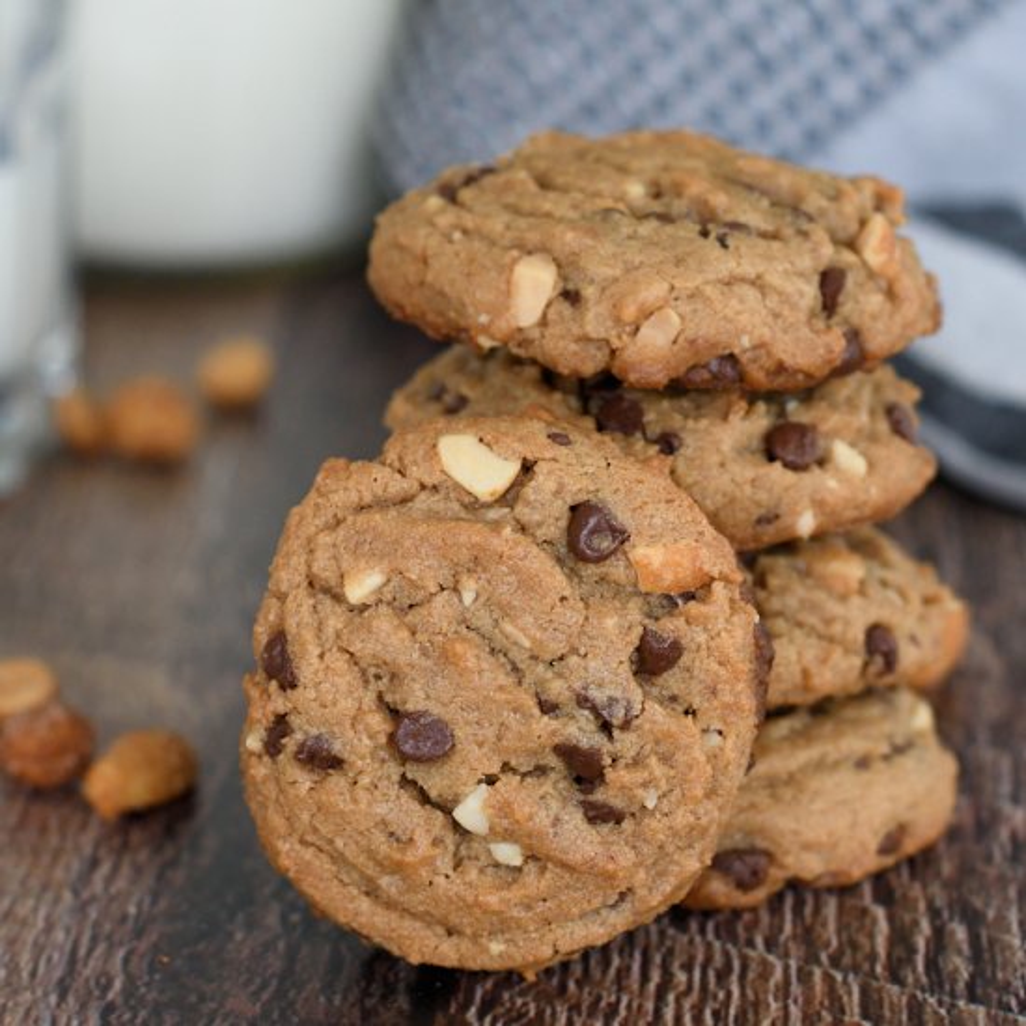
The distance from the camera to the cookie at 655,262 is 326 mm.
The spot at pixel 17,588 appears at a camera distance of 437 mm.
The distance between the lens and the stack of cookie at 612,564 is 322 mm.
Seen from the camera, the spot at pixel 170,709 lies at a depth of 400 mm.
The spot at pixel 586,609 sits 320 mm from the camera.
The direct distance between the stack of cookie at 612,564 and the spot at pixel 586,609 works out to 7 mm.
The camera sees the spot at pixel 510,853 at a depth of 322 mm.
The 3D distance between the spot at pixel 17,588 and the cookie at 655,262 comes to 157 mm.
